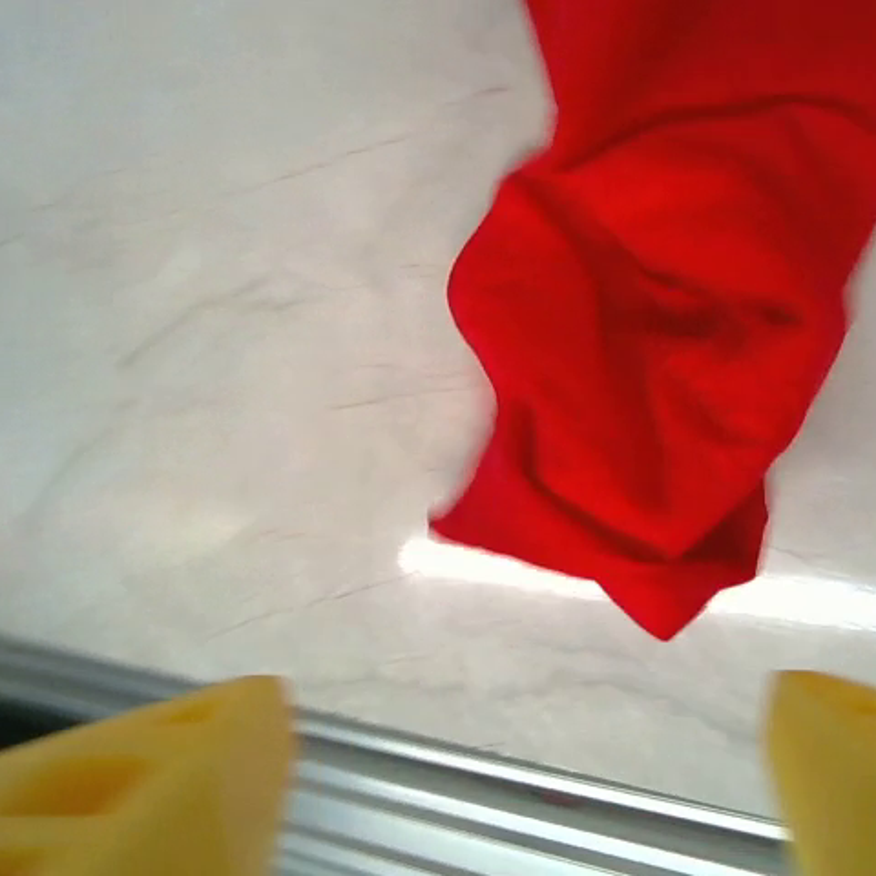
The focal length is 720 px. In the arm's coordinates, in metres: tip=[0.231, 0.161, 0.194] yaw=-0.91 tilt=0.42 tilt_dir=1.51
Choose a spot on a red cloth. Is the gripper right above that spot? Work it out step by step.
Red cloth: pixel (650, 278)
Where the gripper would land: (679, 449)
Offset right in the image: about -0.010 m
Offset up in the image: about 0.060 m
Image right, in the arm's axes = (cos(yaw), sin(yaw)) = (cos(-0.91), sin(-0.91)) = (0.614, -0.790)
Image up, in the arm's axes = (-sin(yaw), cos(yaw)) = (0.790, 0.614)
Move = offset right * image right + offset up * image up = -0.010 * (0.614, -0.790) + 0.060 * (0.790, 0.614) = (0.041, 0.045) m
Goal = tip + move = (0.231, 0.161) + (0.041, 0.045) = (0.272, 0.206) m
Distance to move = sqrt(0.041^2 + 0.045^2) = 0.061 m
Lined up (within 0.02 m)? 0.061 >= 0.02, so no
